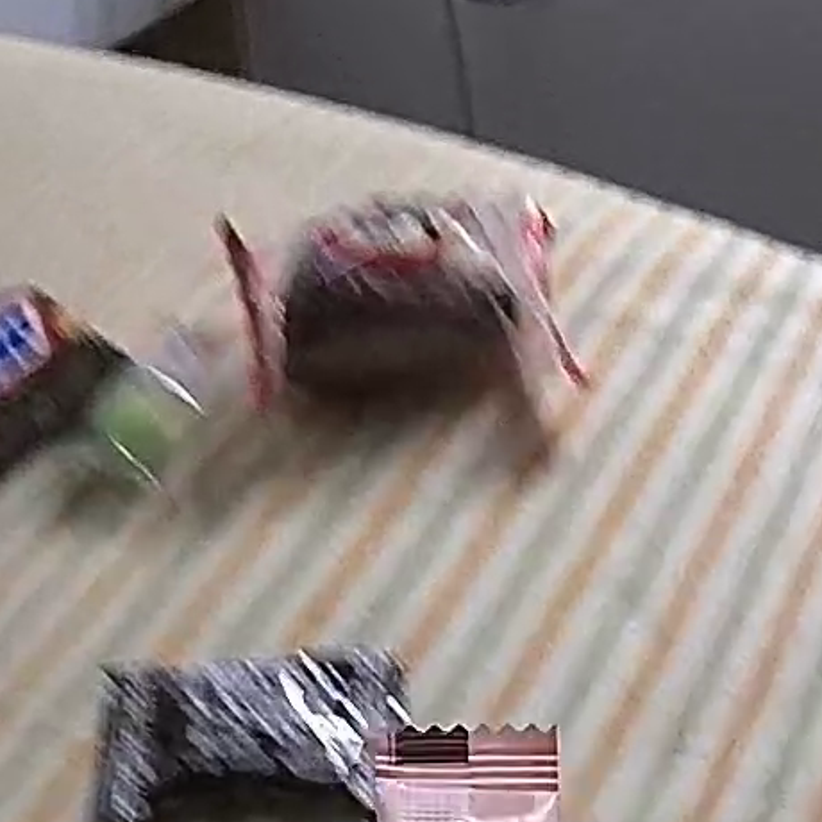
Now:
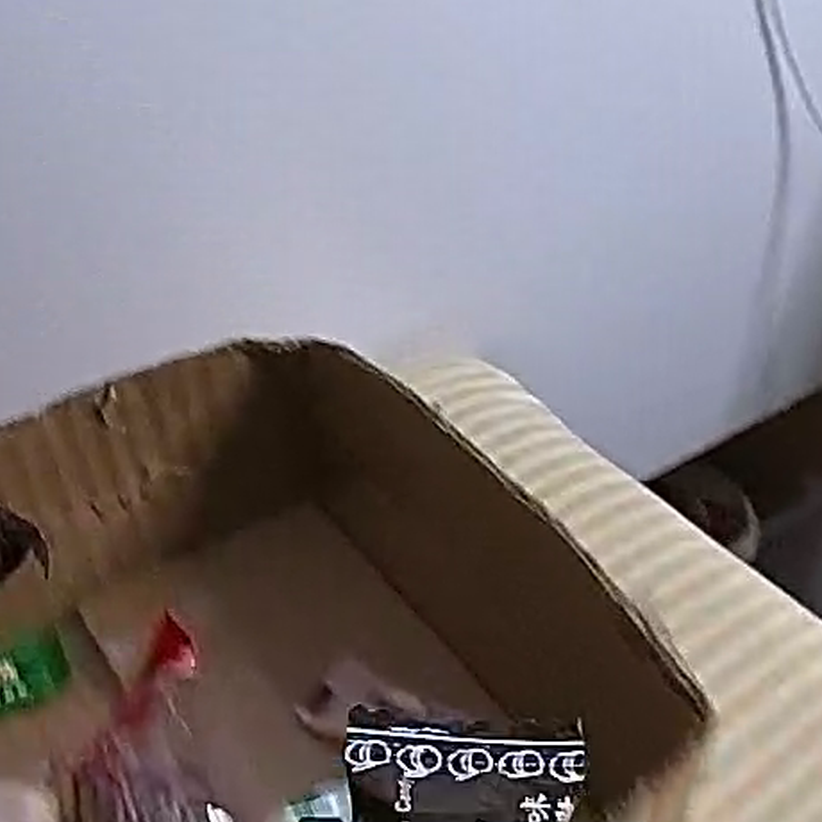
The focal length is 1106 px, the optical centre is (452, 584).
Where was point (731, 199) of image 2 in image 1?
out of view
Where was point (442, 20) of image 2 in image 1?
out of view
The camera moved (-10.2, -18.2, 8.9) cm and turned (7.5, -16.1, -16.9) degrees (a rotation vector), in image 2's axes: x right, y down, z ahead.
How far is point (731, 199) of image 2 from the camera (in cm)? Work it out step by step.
Match in image 1: out of view, so can't triangulate
Depth ≈ 44.6 cm
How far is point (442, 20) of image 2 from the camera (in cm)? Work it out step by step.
Match in image 1: out of view, so can't triangulate
Depth ≈ 31.3 cm
